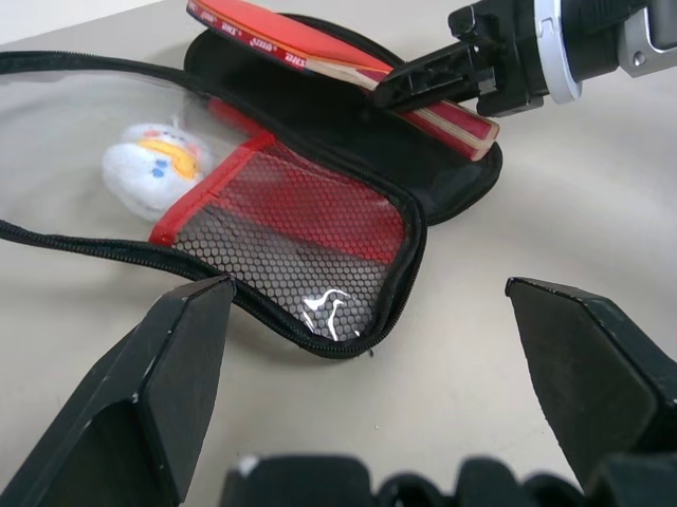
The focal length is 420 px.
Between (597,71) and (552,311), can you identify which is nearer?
(552,311)

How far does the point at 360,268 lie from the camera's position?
207mm

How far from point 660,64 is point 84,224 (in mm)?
303

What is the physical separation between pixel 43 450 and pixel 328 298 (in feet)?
0.455

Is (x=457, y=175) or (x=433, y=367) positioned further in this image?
(x=457, y=175)

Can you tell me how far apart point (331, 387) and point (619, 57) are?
20.4 cm

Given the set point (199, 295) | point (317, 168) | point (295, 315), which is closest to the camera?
point (199, 295)

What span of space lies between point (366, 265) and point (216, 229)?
74mm

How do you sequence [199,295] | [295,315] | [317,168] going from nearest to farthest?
[199,295] < [295,315] < [317,168]

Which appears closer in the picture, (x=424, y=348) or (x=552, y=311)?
(x=552, y=311)

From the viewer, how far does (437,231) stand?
252 millimetres

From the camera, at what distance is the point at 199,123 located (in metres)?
0.281

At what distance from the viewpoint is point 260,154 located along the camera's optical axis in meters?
0.233

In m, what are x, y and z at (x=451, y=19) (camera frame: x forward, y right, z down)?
(0.210, 0.056, -0.120)

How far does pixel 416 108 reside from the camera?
0.252 metres

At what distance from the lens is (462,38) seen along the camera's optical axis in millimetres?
208

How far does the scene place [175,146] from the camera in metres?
0.215

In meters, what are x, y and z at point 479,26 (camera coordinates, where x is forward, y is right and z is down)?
(0.203, 0.069, -0.112)

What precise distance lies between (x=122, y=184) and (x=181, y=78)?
0.117 metres

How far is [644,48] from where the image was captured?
0.183 meters

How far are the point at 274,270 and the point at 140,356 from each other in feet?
0.394

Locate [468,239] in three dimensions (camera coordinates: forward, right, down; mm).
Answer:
(252, 77, -10)

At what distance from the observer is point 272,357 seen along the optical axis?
0.642 ft
